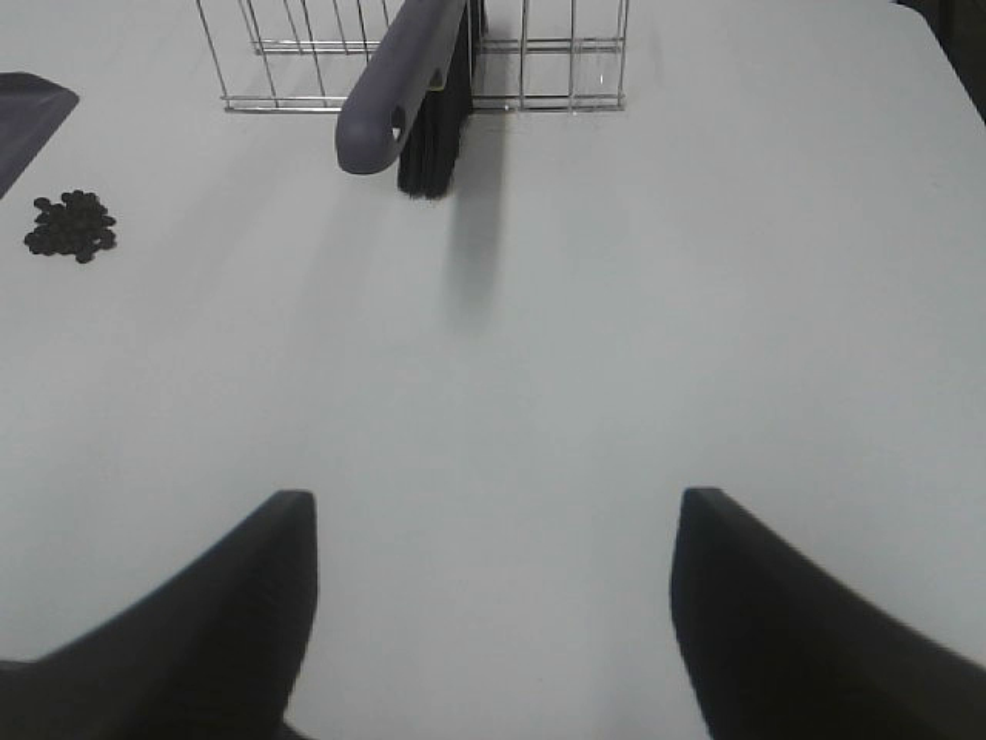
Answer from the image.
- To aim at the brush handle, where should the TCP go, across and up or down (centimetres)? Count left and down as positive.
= [+3.3, -6.8]
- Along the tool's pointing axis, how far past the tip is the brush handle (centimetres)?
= 30.2
